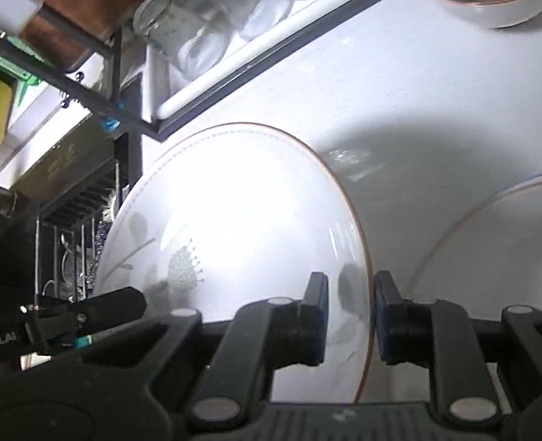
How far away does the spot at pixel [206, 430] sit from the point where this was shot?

roughly 5.7 cm

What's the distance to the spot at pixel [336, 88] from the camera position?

roughly 33.4 cm

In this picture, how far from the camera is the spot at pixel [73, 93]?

roughly 34.8 cm

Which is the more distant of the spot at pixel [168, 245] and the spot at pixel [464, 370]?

the spot at pixel [168, 245]

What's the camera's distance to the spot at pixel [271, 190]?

roughly 19.4 cm

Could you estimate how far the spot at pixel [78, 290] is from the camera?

roughly 61.7 cm

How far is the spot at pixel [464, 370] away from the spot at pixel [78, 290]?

roughly 64.7 cm

